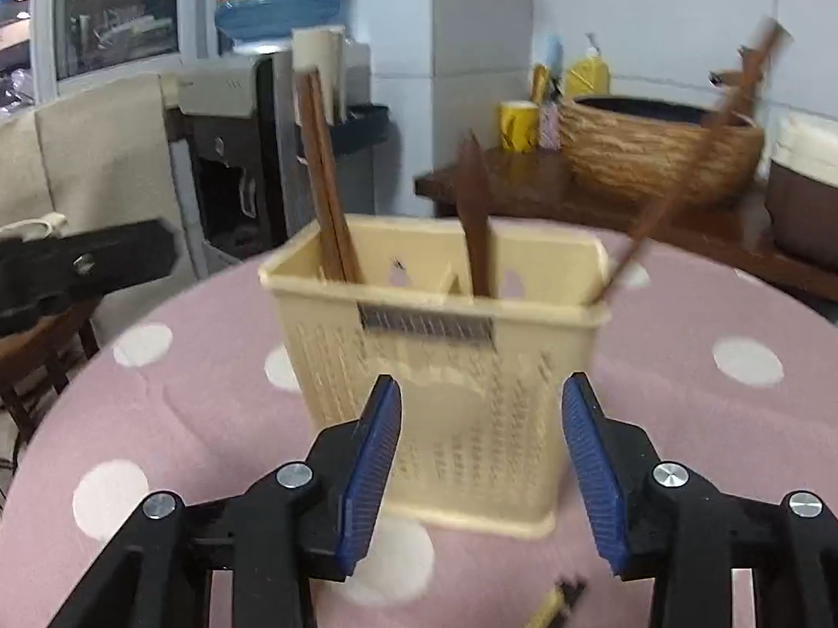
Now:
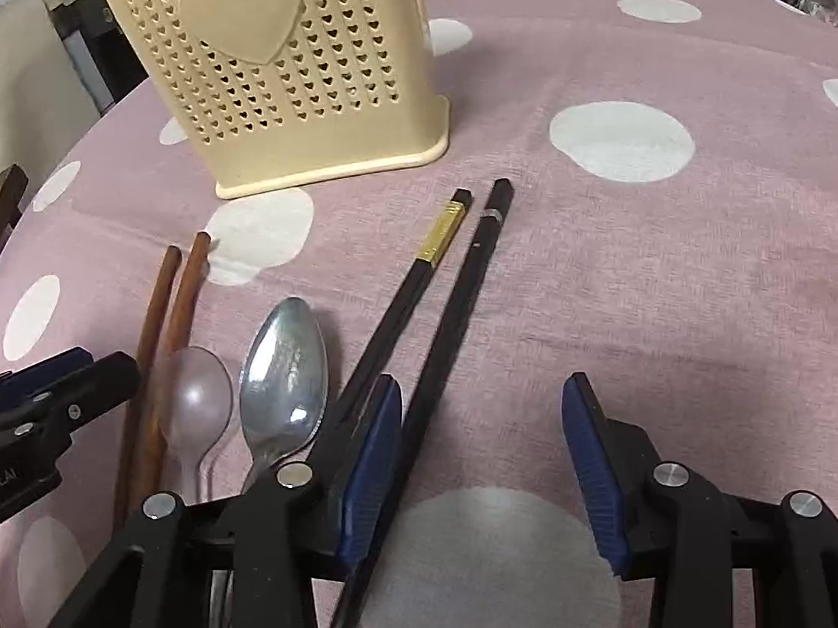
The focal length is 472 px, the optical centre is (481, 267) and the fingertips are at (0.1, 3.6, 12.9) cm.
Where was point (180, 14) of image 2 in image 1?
[354, 374]
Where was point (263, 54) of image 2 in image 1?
[426, 439]
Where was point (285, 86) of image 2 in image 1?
[436, 459]
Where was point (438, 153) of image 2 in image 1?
[547, 531]
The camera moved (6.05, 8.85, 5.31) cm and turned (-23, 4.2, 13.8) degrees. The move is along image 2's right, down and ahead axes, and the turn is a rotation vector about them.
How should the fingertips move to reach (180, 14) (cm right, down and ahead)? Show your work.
Match in image 1: (354, 374)
Lens distortion: too large to triangulate
Depth ≈ 14.6 cm
Right of the camera ≈ -12.6 cm
Down from the camera ≈ -10.5 cm
From the fingertips = (right, down, depth) − fingertips = (-12.6, -10.5, 14.6) − (0.1, 3.6, 12.9) = (-12.7, -14.1, 1.7) cm
Between the fingers? no
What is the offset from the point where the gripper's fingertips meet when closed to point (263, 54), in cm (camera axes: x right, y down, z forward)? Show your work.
Match in image 1: (426, 439)
Lens distortion: too large to triangulate
Depth ≈ 16.9 cm
Right of the camera ≈ -9.2 cm
Down from the camera ≈ -8.9 cm
From the fingertips = (right, down, depth) − fingertips = (-9.2, -8.9, 16.9) − (0.1, 3.6, 12.9) = (-9.3, -12.5, 4.0) cm
Between the fingers? no
